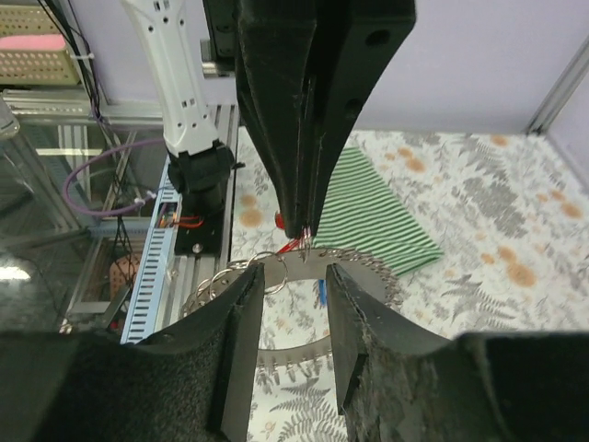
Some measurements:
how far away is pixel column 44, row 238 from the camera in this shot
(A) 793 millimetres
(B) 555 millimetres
B
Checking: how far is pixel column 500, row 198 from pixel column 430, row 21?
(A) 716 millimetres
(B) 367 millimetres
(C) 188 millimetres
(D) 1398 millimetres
B
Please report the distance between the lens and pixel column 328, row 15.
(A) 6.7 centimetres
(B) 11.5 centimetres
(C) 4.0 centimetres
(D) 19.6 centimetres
B
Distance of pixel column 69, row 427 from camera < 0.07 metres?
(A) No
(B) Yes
B
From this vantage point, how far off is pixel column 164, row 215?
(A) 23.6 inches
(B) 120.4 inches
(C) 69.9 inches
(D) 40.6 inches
A
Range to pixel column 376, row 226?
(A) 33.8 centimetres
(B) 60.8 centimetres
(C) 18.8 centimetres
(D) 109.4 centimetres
B
